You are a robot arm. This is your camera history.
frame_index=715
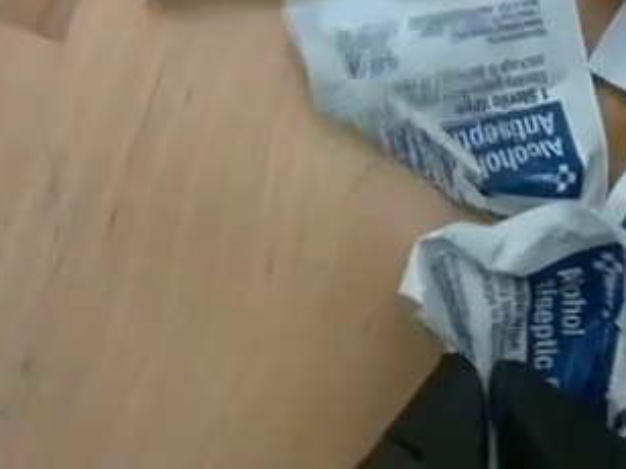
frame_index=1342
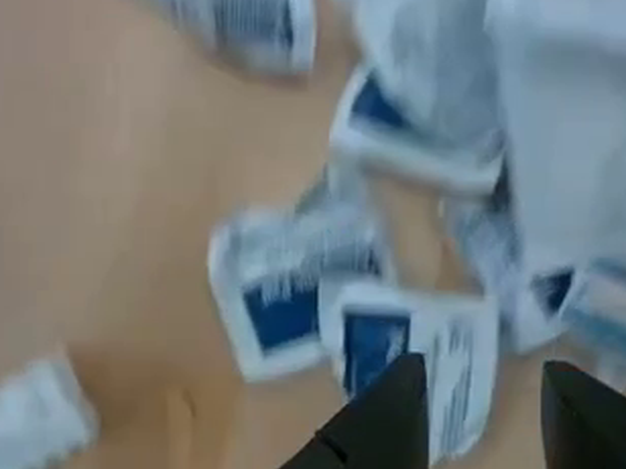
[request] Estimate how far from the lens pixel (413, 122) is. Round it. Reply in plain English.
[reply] Pixel (413, 122) is at a depth of 17 cm.
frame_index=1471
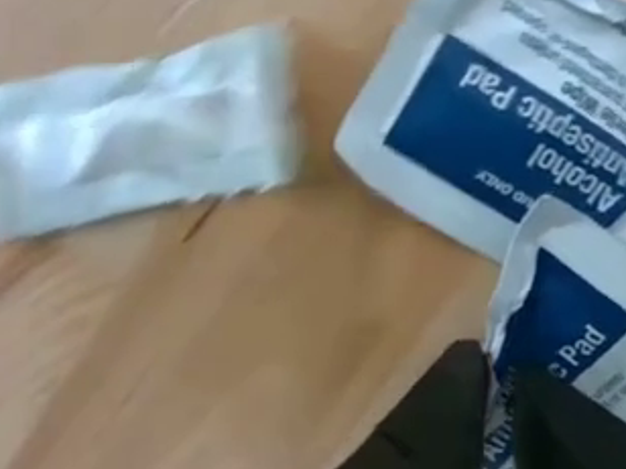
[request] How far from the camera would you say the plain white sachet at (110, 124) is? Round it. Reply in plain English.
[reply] From the lens, the plain white sachet at (110, 124) is about 8 cm away.
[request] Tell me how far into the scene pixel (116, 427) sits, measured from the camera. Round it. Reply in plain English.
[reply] In camera coordinates, pixel (116, 427) has a depth of 10 cm.
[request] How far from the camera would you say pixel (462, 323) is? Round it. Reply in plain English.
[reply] Judging by eye, pixel (462, 323) is 9 cm from the camera.
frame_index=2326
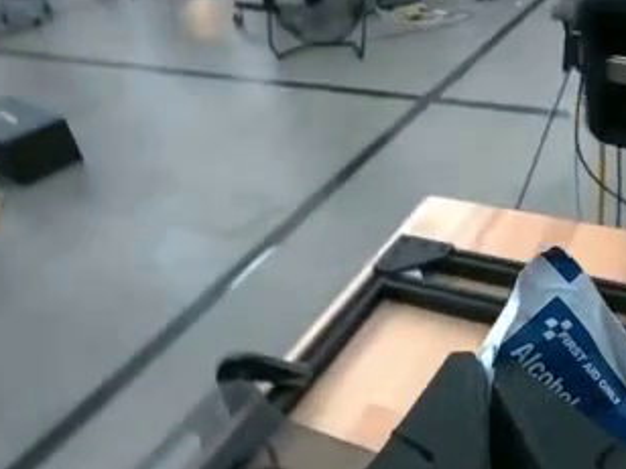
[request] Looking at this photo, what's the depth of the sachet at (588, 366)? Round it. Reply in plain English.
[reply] The z-distance from the camera to the sachet at (588, 366) is 10 cm.
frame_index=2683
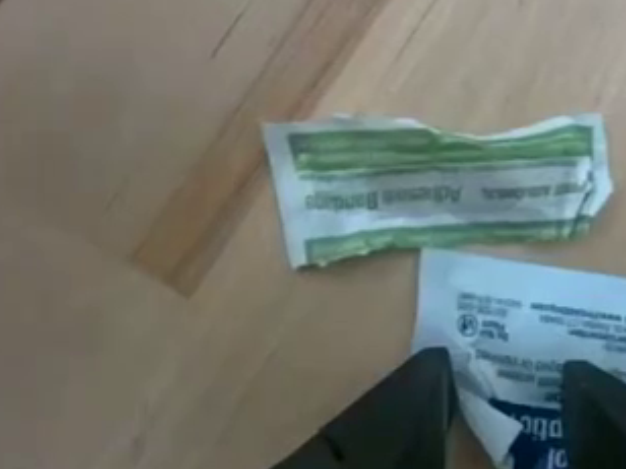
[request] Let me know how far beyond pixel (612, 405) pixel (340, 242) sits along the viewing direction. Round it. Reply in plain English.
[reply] The extra depth of pixel (340, 242) over pixel (612, 405) is 2 cm.
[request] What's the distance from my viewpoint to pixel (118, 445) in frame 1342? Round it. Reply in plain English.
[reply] The camera is separated from pixel (118, 445) in frame 1342 by 17 cm.
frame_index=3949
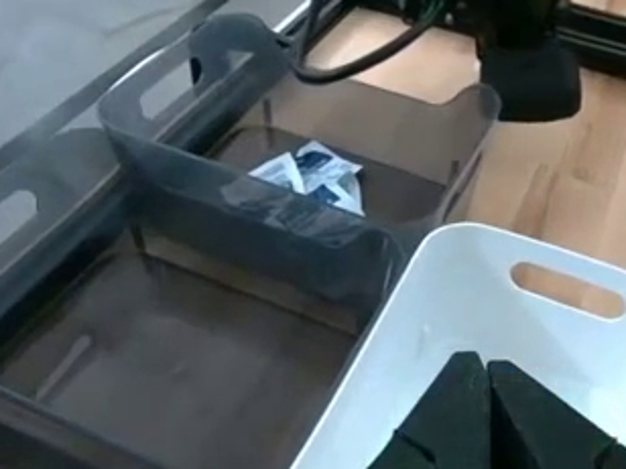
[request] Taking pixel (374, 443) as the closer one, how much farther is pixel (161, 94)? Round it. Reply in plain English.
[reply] Pixel (161, 94) is farther from the camera than pixel (374, 443) by 11 cm.
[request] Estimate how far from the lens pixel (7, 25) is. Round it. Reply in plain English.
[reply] In camera coordinates, pixel (7, 25) has a depth of 240 cm.
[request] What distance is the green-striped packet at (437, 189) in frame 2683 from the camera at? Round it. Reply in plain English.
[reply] The photo places the green-striped packet at (437, 189) in frame 2683 at a depth of 10 cm.
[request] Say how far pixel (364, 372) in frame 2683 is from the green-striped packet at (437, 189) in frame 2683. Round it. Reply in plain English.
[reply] The Euclidean distance from pixel (364, 372) in frame 2683 to the green-striped packet at (437, 189) in frame 2683 measures 3 cm.
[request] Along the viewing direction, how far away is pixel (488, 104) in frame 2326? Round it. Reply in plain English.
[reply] The depth of pixel (488, 104) in frame 2326 is 299 cm.
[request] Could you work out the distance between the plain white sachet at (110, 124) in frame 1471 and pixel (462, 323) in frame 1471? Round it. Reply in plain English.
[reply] From the plain white sachet at (110, 124) in frame 1471 to pixel (462, 323) in frame 1471 it is 5 cm.
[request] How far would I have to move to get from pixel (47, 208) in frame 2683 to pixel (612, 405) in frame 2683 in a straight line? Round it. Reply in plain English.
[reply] Taking depth into account, pixel (47, 208) in frame 2683 and pixel (612, 405) in frame 2683 are 8 cm apart.
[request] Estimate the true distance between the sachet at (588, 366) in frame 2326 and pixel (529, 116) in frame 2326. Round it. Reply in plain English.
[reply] A string stretched from the sachet at (588, 366) in frame 2326 to pixel (529, 116) in frame 2326 would measure 290 cm.
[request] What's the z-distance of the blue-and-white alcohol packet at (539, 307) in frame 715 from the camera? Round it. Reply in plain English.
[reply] The camera sees the blue-and-white alcohol packet at (539, 307) in frame 715 at a depth of 10 cm.
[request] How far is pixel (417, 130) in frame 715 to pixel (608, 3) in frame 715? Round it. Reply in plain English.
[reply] Pixel (417, 130) in frame 715 and pixel (608, 3) in frame 715 are 4 cm apart.
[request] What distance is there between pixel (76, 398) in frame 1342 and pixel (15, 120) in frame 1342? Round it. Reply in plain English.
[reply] distance from pixel (76, 398) in frame 1342 to pixel (15, 120) in frame 1342 is roughly 7 cm
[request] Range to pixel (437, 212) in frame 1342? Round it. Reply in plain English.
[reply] The distance between the lens and pixel (437, 212) in frame 1342 is 18 cm.
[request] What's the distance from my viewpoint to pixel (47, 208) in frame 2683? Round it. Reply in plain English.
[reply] From the lens, pixel (47, 208) in frame 2683 is about 10 cm away.
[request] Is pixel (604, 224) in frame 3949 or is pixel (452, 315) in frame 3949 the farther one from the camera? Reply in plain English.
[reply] Measured from the camera, the farther of pixel (604, 224) in frame 3949 and pixel (452, 315) in frame 3949 is pixel (604, 224) in frame 3949.
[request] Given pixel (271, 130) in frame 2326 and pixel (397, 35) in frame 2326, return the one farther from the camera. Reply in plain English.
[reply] Of pixel (271, 130) in frame 2326 and pixel (397, 35) in frame 2326, the camera is farther from pixel (397, 35) in frame 2326.
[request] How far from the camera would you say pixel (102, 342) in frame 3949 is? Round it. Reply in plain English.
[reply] From where the picture was taken, pixel (102, 342) in frame 3949 is about 37 cm away.
